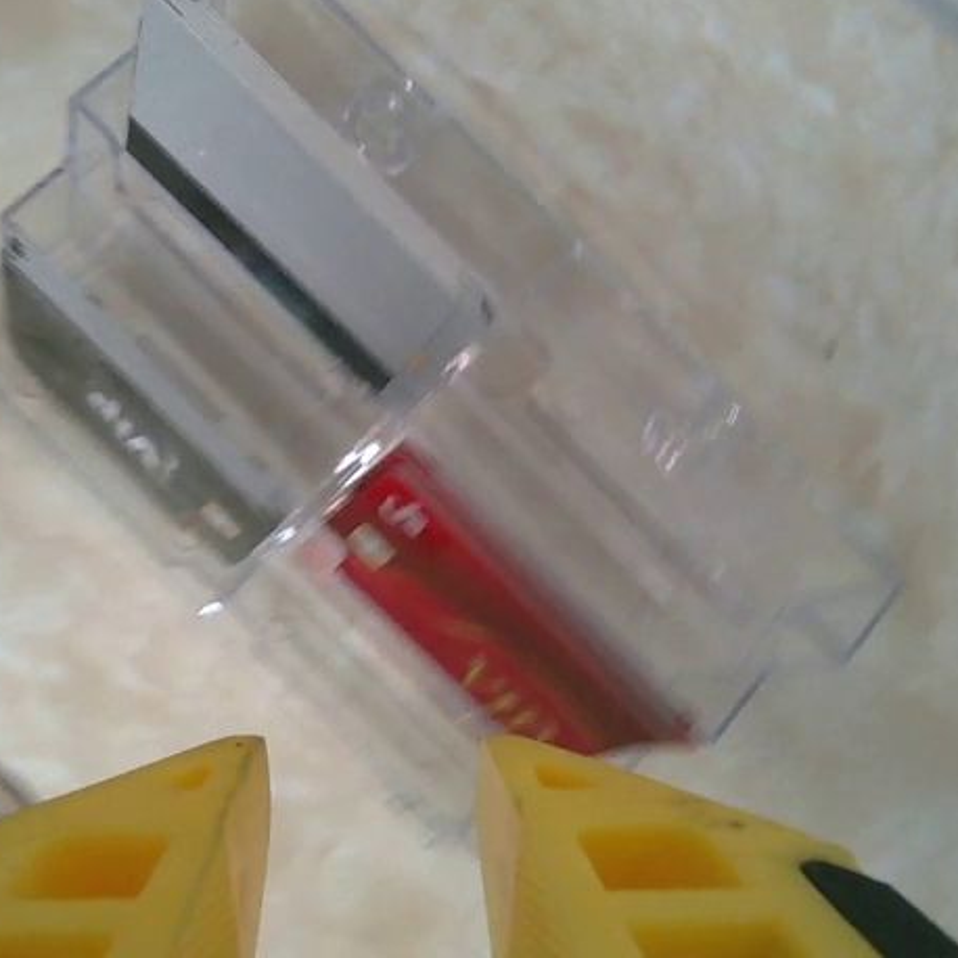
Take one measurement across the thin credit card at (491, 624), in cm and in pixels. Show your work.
Real size ≈ 8.4 cm
Edge pixels: (358, 489), (614, 748)
Size in the image = √((614 − 358)² + (748 − 489)²) = 364 px
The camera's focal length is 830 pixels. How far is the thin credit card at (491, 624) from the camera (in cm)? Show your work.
Distance from the camera = focal length × real size / size in the image = 830 × 8.4 / 364 = 19.2 cm
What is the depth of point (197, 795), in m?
0.07
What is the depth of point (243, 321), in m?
0.25
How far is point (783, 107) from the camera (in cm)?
31.6
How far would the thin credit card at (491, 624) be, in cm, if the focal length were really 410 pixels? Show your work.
Distance from the camera = focal length × real size / size in the image = 410 × 8.4 / 364 = 9.5 cm
